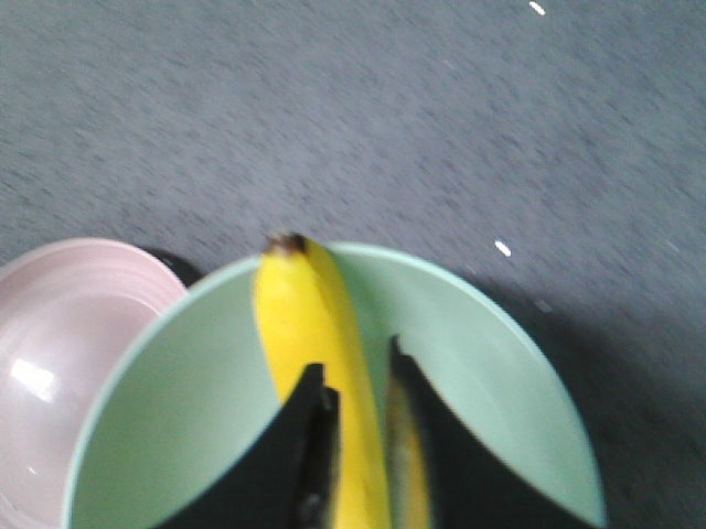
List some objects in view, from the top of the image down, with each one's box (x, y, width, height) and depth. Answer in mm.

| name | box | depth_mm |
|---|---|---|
| yellow banana | [254, 234, 138, 295] | 204 |
| pink bowl | [0, 238, 185, 291] | 350 |
| light green bowl | [64, 244, 542, 285] | 259 |

